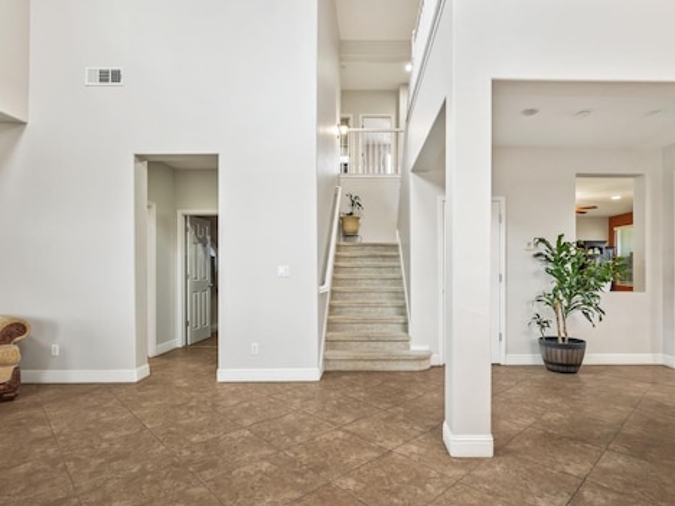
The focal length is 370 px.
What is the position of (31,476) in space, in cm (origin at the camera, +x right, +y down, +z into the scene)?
(-180, 133, 232)

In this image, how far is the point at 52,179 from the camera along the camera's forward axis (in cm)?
429

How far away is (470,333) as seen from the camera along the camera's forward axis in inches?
90.1

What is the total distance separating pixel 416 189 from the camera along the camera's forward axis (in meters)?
4.75

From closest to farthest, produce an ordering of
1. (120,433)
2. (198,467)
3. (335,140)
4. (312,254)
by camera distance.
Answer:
(198,467) → (120,433) → (312,254) → (335,140)

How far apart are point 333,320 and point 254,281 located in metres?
1.19

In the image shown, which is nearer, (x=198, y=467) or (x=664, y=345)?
(x=198, y=467)

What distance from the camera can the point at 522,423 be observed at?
9.04ft

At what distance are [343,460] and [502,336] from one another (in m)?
3.03

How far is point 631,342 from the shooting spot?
4377 mm

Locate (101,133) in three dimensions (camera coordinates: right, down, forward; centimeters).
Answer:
(-250, -128, 427)

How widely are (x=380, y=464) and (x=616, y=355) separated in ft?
12.9

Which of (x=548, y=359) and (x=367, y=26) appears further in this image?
(x=367, y=26)

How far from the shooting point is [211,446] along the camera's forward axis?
2596mm

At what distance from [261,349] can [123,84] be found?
322cm

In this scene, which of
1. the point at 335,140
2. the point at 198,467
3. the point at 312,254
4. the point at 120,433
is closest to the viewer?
the point at 198,467

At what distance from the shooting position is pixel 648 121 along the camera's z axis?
3.46 meters

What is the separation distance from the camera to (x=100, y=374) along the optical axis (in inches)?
164

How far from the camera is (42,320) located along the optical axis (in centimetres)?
422

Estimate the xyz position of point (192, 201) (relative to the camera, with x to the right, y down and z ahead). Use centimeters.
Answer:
(-214, -77, 581)

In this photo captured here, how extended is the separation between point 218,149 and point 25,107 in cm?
204

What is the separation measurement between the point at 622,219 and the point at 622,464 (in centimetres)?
1022

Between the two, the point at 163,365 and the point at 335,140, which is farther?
the point at 335,140
